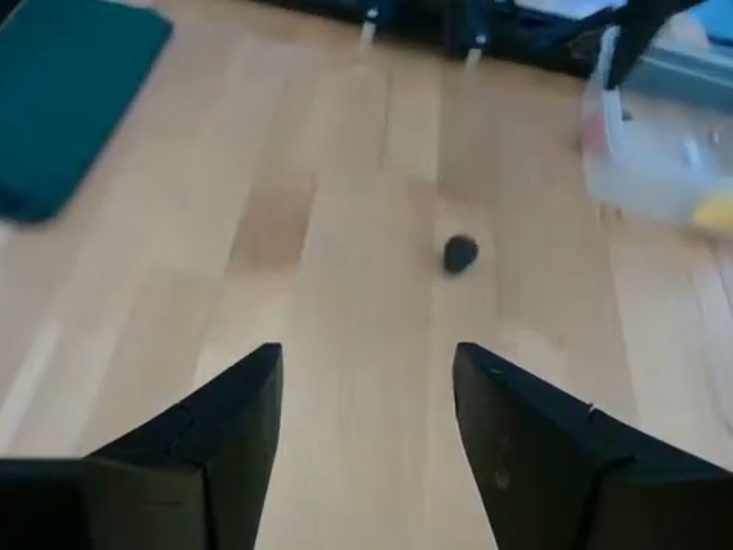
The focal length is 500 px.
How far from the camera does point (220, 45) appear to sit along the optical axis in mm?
437

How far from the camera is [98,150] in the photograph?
34.4 cm

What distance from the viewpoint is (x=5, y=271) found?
285 mm

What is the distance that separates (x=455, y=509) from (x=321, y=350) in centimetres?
11.7

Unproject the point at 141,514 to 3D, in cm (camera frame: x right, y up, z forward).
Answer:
(-2.0, -2.1, 4.2)

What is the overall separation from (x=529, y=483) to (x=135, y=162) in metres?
0.35

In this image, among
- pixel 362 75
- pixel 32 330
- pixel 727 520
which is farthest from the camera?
pixel 362 75

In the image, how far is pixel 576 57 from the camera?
50.7cm

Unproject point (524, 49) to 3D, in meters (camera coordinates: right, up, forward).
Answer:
(0.156, 0.224, 0.505)

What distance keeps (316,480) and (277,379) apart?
0.19 metres

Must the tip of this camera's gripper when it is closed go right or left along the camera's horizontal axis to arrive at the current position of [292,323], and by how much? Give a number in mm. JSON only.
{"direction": "left", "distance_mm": 48}

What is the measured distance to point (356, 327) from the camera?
31.9cm

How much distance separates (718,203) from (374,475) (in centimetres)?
33.2

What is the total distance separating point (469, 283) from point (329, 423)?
0.473 feet

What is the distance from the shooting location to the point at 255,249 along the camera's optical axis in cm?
33.4

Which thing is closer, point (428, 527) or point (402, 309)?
point (428, 527)

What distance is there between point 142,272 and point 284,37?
279 millimetres

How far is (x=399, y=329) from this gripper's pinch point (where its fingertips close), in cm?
21.7

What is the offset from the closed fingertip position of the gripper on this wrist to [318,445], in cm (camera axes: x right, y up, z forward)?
(-2.8, -7.5, 16.5)

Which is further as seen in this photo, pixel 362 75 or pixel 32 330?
pixel 362 75

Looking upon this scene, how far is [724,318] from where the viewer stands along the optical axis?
1.281ft

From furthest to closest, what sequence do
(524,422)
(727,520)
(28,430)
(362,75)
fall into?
1. (362,75)
2. (28,430)
3. (524,422)
4. (727,520)

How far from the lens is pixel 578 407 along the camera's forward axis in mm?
77

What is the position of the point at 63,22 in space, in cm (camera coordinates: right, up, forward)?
(-25.7, 21.4, 39.7)

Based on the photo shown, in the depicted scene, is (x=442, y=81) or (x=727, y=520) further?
(x=442, y=81)

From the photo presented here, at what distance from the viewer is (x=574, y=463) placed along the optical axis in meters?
0.06

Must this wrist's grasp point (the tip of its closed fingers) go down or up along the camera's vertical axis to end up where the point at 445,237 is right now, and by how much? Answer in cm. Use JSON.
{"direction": "up", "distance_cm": 4.8}
